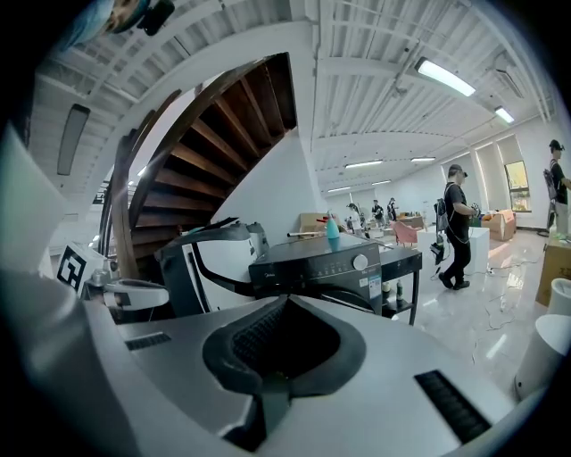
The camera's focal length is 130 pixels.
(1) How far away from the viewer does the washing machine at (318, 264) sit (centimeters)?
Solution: Close to 53.9 cm.
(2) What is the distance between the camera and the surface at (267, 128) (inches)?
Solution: About 62.5 in from the camera.
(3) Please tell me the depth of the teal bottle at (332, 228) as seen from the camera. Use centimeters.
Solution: Estimated at 86.6 cm.
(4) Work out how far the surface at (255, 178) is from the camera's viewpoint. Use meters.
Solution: Maybe 1.965 m.
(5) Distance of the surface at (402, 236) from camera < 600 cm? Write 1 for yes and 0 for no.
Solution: 1
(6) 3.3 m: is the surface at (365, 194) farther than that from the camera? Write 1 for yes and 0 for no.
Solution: 1
